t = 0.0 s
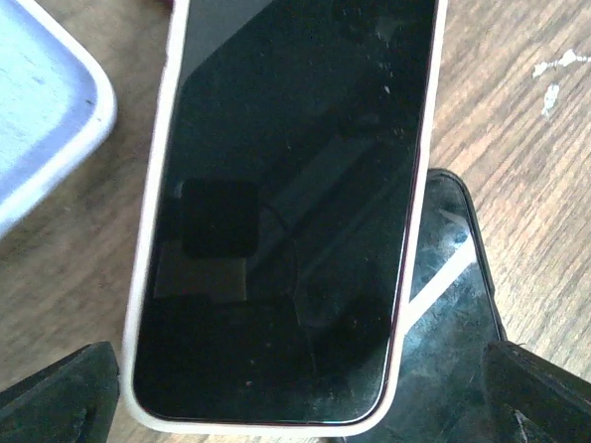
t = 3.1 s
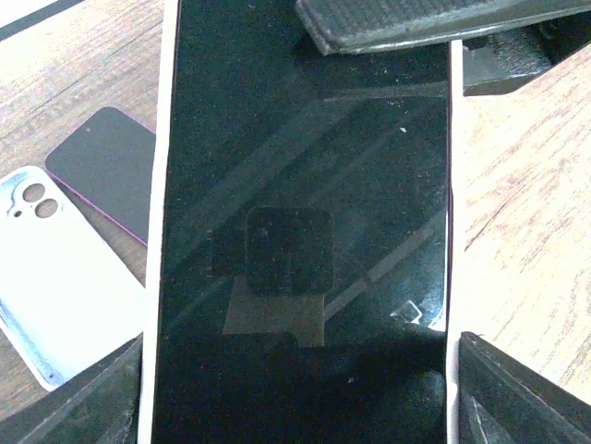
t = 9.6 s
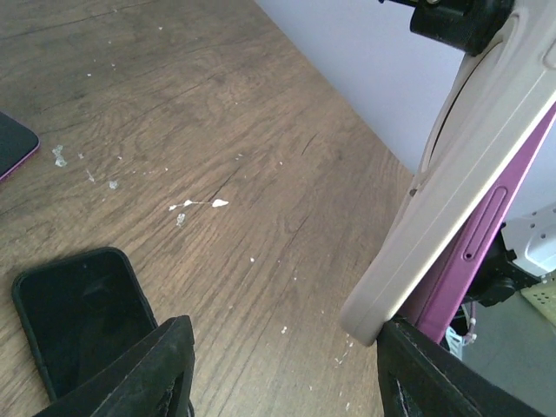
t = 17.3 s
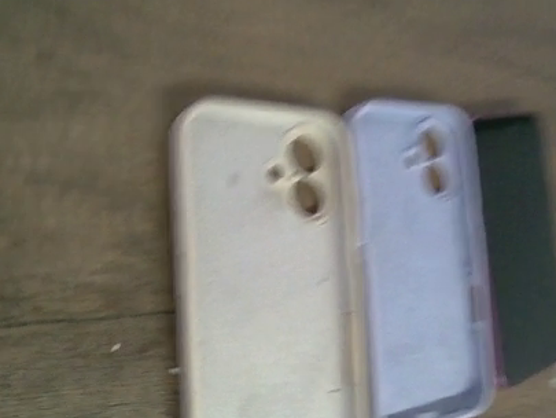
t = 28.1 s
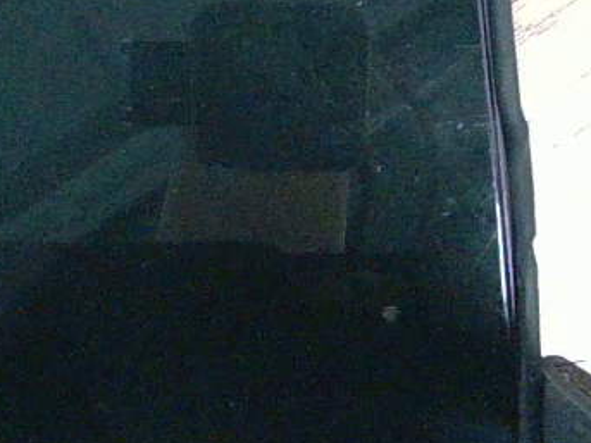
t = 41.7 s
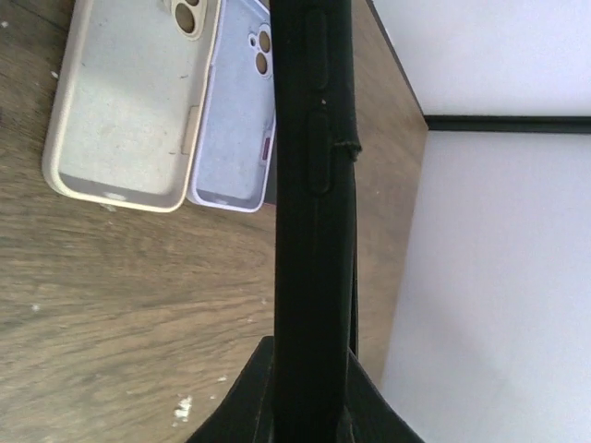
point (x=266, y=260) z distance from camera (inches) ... 13.2
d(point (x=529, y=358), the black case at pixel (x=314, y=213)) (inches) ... 33.7
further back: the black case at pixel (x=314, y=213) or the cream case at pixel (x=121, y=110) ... cream case
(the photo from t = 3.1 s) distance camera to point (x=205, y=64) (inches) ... 3.3
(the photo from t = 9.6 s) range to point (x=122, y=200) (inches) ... 11.9
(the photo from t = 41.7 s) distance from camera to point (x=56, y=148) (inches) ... 6.3
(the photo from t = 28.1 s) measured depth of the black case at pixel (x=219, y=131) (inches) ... 3.2
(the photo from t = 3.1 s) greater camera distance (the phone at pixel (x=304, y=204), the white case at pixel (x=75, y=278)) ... white case
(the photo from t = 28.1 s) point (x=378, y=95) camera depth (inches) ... 3.2
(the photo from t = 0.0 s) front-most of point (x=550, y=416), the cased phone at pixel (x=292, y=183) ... point (x=550, y=416)
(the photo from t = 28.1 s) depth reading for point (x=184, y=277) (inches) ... 3.3
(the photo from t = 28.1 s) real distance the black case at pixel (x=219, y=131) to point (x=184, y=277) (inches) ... 0.7
